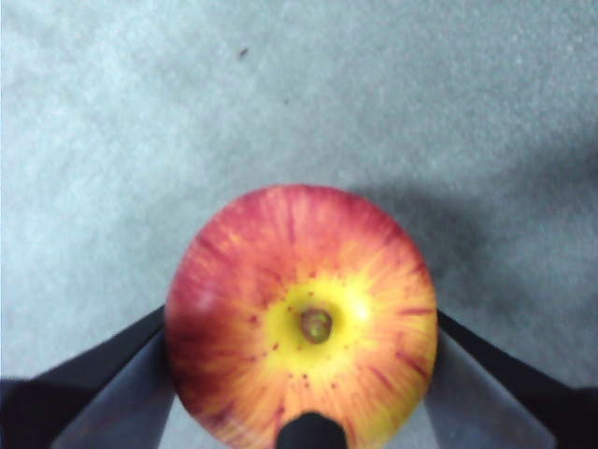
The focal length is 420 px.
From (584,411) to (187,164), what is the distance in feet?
0.49

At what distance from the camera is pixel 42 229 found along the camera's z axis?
184mm

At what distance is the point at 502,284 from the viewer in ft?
0.45

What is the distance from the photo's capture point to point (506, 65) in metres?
0.14

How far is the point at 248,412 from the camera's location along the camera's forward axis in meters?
0.08

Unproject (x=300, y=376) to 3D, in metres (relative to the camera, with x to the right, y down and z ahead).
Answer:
(-0.001, 0.031, 0.085)

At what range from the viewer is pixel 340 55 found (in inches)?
6.14

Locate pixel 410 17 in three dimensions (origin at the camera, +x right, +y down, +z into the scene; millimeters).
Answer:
(37, -73, 151)

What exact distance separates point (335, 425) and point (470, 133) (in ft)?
0.36

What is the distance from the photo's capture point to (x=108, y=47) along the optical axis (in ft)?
0.60

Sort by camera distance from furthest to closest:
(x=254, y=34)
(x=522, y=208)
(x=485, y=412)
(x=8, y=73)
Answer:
(x=8, y=73), (x=254, y=34), (x=522, y=208), (x=485, y=412)

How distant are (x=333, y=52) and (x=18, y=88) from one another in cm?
14.7

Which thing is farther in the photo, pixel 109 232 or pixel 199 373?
pixel 109 232

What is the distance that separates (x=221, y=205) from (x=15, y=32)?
13.6cm

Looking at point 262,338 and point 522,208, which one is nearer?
point 262,338

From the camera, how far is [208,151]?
0.548 feet

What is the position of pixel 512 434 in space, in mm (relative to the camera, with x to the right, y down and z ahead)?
(34, 34, 69)

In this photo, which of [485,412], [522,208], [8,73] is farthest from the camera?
[8,73]

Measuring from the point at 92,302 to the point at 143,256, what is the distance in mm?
30

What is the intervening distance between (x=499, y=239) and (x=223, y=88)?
0.381ft

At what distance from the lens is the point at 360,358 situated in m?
0.09

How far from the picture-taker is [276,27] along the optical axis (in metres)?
0.16

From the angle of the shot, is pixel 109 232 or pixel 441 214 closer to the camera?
pixel 441 214
